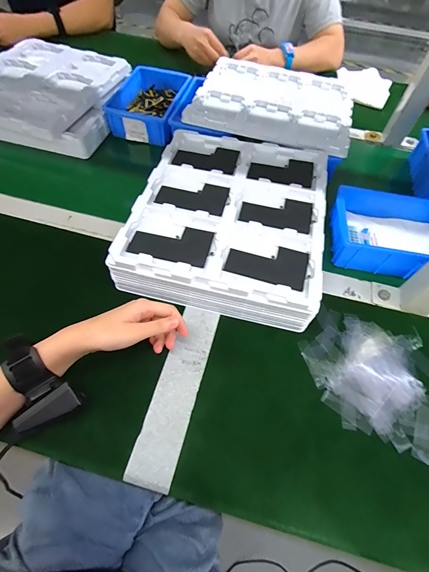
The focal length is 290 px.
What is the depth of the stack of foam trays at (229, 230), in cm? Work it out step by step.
Edges: (109, 247), (322, 297)
Actual span ~ 34.7 cm
Span in pixels = sqrt((322 - 109)**2 + (297 - 247)**2) = 219 px
Distance from the camera = focal length * actual span / span in pixels = 290 * 34.7 / 219 = 45.9 cm
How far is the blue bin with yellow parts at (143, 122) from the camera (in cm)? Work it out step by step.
Edges: (157, 67), (130, 141)
Actual span ~ 17.2 cm
Span in pixels = sqrt((157 - 130)**2 + (141 - 67)**2) = 79 px
Distance from the camera = focal length * actual span / span in pixels = 290 * 17.2 / 79 = 63.1 cm
